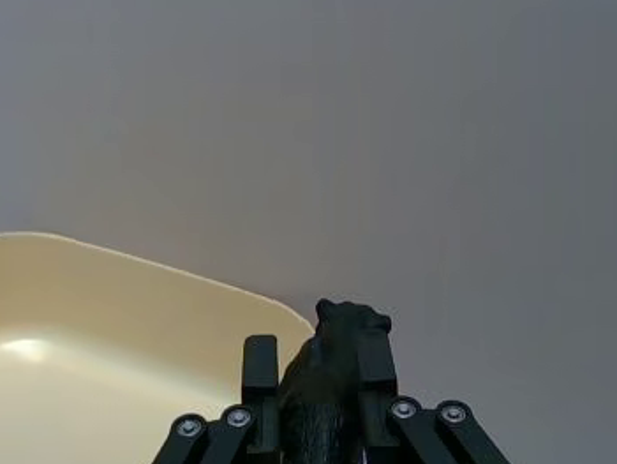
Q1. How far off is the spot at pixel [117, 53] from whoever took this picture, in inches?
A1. 14.9 in.

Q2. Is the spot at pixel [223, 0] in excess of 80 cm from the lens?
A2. No.

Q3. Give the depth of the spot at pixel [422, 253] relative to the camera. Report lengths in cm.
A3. 37.2 cm.

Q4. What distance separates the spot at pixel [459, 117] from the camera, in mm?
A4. 336 mm.

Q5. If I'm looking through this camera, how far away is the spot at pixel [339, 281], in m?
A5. 0.396 m.

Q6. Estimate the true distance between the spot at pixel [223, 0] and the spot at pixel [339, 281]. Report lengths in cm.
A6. 16.5 cm.

